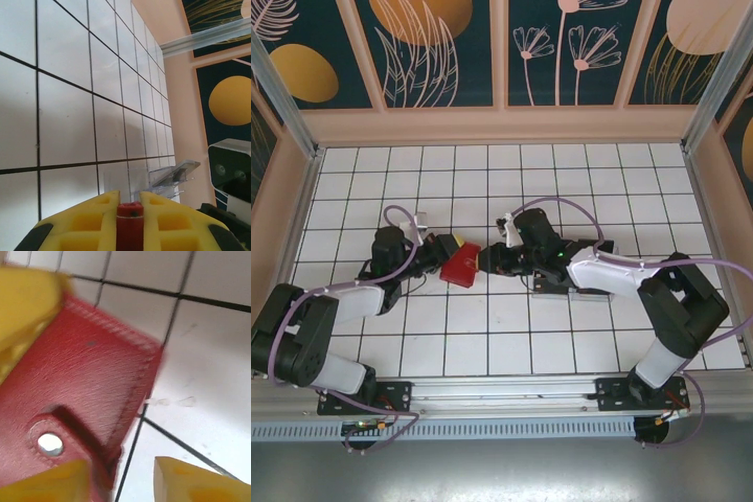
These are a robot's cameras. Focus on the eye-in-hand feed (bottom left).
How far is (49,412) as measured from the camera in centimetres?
10.5

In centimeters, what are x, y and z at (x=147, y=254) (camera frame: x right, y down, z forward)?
(1.8, -10.3, 23.4)

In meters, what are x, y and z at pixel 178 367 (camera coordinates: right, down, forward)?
(0.039, -0.007, 0.208)

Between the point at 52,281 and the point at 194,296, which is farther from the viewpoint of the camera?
the point at 194,296

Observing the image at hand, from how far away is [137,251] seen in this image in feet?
0.798

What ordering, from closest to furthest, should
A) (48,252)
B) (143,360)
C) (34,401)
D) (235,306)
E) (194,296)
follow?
(143,360), (34,401), (235,306), (194,296), (48,252)

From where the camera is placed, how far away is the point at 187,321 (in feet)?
0.665

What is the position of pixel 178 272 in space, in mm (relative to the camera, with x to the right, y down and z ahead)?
(40, -78, 210)

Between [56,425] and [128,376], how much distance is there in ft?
0.109

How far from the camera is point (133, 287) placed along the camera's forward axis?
0.246 metres

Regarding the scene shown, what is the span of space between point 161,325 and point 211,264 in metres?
0.056

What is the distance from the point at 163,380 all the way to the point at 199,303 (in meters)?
0.062

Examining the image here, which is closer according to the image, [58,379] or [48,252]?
[58,379]

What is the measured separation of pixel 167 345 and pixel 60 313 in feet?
0.422

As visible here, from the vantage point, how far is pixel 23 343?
0.338 feet

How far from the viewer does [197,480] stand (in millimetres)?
74

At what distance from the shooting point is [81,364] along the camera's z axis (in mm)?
98

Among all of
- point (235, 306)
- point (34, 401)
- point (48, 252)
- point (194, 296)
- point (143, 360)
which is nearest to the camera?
point (143, 360)

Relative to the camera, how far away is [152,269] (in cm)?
23.0

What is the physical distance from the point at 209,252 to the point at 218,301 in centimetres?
3.6

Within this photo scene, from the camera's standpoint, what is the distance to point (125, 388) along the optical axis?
0.300 ft

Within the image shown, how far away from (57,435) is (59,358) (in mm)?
28

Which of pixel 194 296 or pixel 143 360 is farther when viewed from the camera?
pixel 194 296
